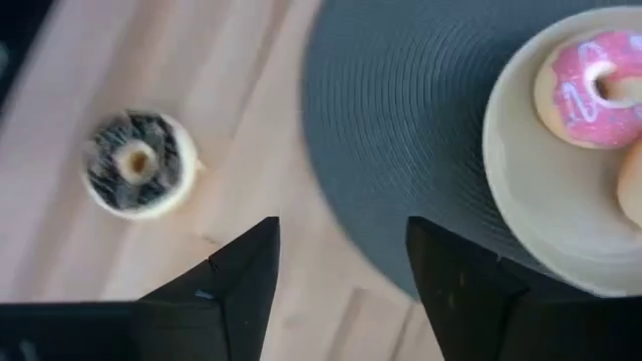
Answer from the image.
Estimate the camera's range to the spot at (36, 269). Answer in inches.
9.8 in.
what is distance of the spot at (330, 251) to the camera
Answer in inches.
9.6 in.
How far does the spot at (235, 171) lie from the point of view of this shot? Answer in inches.
9.8 in.
How far does the camera sit from the spot at (540, 185)? Answer in inches.
9.3 in.
Is the spot at (298, 212) more distant from the camera than 7 in? True or false?
True.
